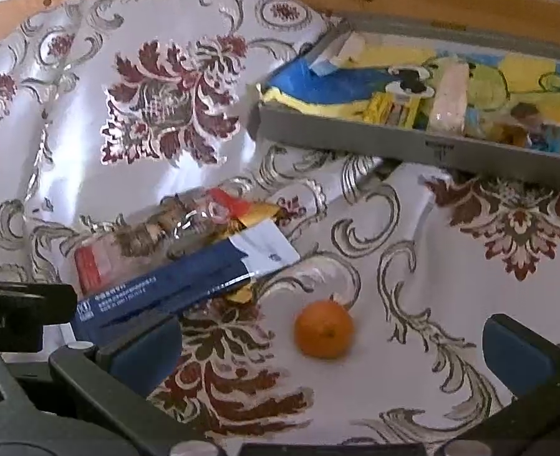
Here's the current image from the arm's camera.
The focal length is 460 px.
What's the distance from my viewpoint to pixel x=226, y=401? Answer: 10.2 in
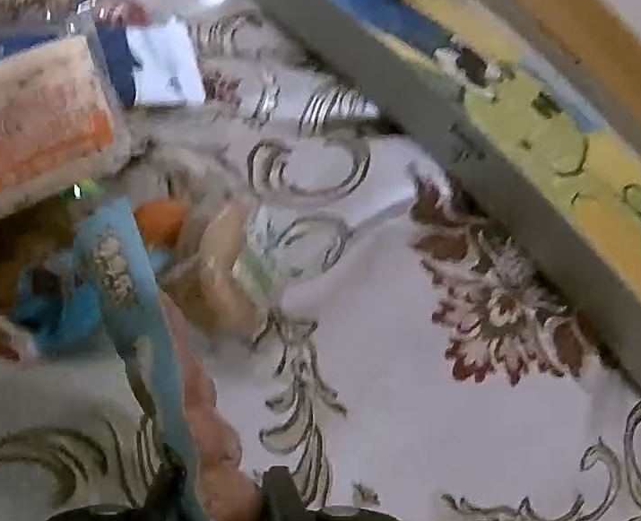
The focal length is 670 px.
What's the distance from my viewpoint to pixel x=596, y=159? Answer: 19.6 in
